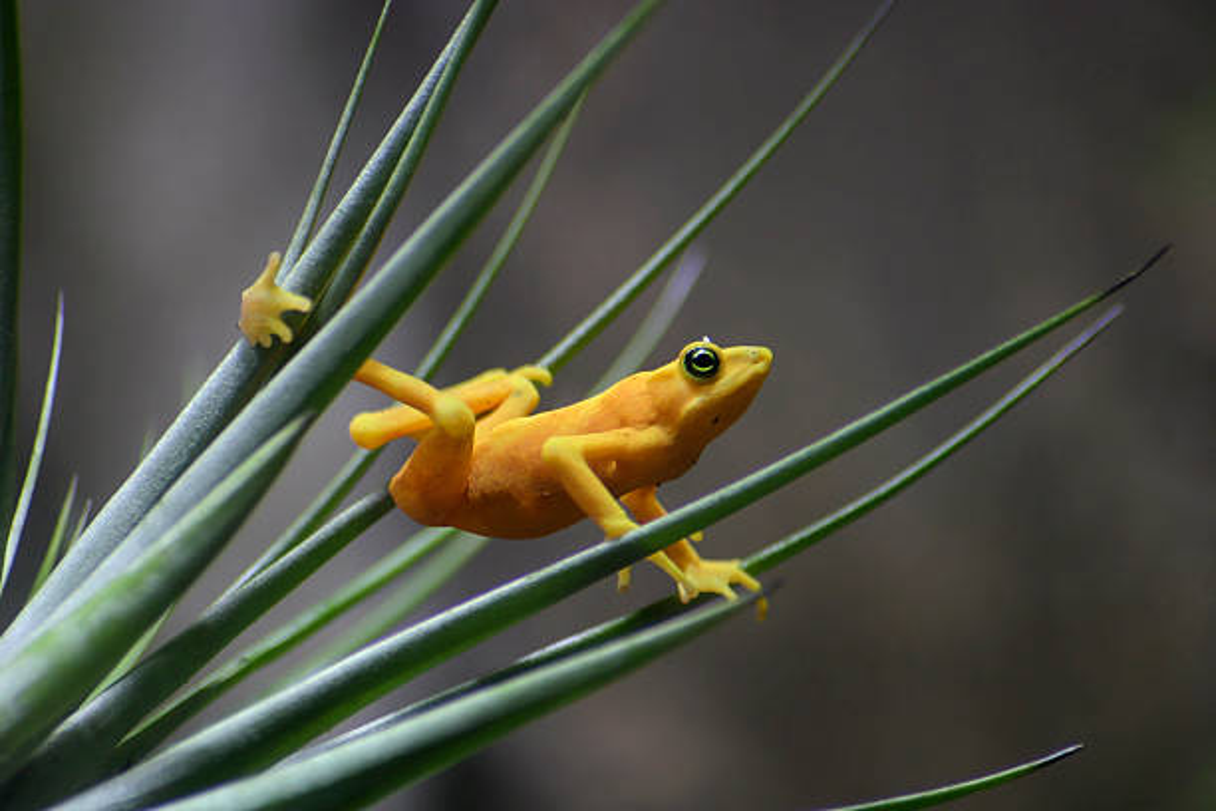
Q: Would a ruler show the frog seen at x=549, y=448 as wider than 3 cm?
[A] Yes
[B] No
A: B
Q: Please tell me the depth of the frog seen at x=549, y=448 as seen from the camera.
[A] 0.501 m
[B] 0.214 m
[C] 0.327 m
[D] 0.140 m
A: D
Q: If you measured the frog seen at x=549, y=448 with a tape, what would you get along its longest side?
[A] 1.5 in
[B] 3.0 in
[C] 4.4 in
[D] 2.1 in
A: D
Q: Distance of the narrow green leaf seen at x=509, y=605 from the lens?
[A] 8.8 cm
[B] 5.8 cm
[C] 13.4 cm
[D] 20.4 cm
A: C
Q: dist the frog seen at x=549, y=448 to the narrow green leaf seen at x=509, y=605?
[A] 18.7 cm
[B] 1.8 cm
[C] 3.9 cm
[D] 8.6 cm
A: B
